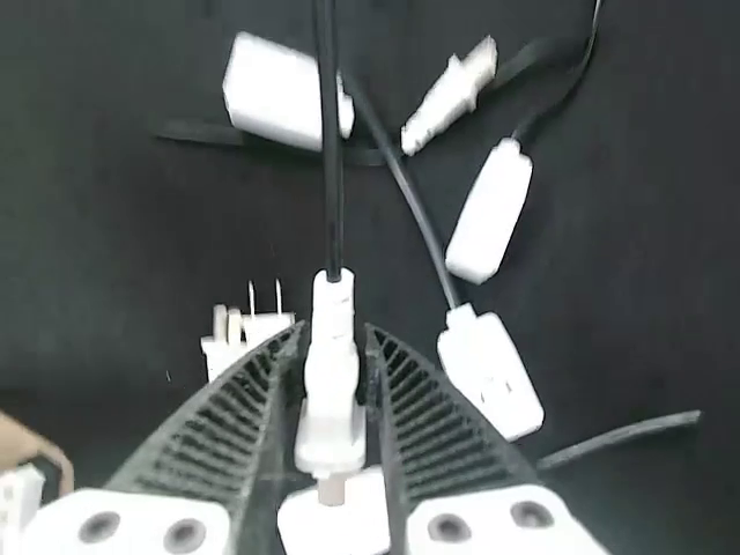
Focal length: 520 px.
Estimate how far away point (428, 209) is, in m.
0.25
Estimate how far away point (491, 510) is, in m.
0.08
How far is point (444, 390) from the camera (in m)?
0.11
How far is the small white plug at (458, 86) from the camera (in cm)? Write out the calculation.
True size: about 7.0 cm
Edge pixels: (413, 154), (491, 40)
Apparent size = sqrt((491 - 413)^2 + (154 - 40)^2) = 138 px
Depth = focal length * true size / apparent size = 520 * 7.0 / 138 = 26.4 cm
